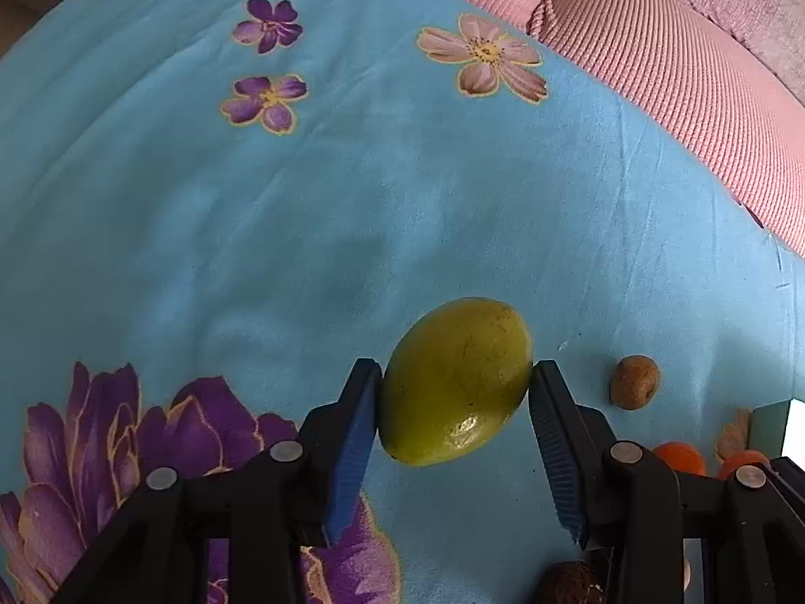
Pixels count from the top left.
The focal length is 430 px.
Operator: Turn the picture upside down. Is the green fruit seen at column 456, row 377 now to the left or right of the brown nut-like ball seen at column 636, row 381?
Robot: Right
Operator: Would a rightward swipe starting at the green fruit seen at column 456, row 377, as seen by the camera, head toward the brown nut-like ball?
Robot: Yes
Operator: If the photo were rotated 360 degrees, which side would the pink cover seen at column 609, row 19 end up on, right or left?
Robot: Right
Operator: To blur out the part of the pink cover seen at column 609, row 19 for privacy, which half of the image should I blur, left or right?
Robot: Right
